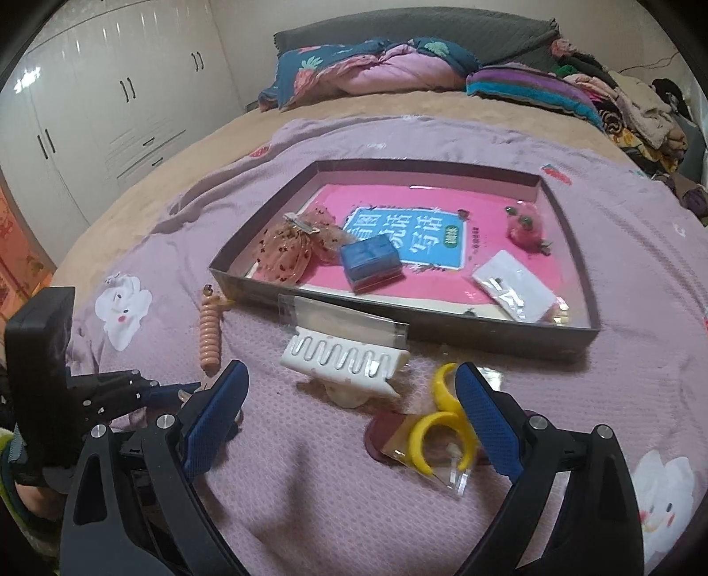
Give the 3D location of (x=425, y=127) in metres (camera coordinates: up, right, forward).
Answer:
(0.343, 0.153, 0.480)

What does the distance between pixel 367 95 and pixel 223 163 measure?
0.812 m

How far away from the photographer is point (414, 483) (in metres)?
0.122

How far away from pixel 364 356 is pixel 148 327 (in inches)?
10.01

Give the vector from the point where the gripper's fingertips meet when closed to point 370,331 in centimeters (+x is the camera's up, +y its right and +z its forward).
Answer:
(1.3, 1.0, 3.1)

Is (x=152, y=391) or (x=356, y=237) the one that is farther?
(x=356, y=237)

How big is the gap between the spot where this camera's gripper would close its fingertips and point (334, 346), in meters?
0.029

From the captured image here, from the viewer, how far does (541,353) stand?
0.145 metres

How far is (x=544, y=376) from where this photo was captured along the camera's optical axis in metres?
0.142

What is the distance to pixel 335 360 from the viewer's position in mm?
149

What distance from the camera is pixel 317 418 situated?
0.159 metres

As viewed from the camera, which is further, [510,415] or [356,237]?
[356,237]

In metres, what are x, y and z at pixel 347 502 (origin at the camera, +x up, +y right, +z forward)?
(-0.119, -0.003, 0.119)

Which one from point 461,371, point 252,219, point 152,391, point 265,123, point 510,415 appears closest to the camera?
point 510,415

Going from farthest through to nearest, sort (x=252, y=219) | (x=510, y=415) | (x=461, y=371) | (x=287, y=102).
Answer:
(x=287, y=102)
(x=252, y=219)
(x=461, y=371)
(x=510, y=415)

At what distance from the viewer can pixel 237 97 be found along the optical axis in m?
2.111

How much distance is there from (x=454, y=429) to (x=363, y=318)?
8.4 centimetres

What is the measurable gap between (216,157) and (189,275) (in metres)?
0.615

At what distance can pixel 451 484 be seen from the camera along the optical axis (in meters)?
0.116

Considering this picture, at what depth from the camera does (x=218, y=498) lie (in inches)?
4.83

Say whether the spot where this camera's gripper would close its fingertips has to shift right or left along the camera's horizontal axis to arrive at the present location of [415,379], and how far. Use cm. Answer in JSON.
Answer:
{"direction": "right", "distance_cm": 4.0}

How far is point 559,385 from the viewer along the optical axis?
0.442 feet

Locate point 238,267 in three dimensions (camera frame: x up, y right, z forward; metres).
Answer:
(0.023, -0.110, 0.248)

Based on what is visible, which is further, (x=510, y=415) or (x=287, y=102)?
(x=287, y=102)

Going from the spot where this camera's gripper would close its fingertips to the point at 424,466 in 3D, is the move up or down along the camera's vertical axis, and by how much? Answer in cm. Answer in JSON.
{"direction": "down", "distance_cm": 4.9}

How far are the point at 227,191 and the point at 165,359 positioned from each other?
0.994 ft

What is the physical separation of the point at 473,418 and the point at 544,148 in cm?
55.8
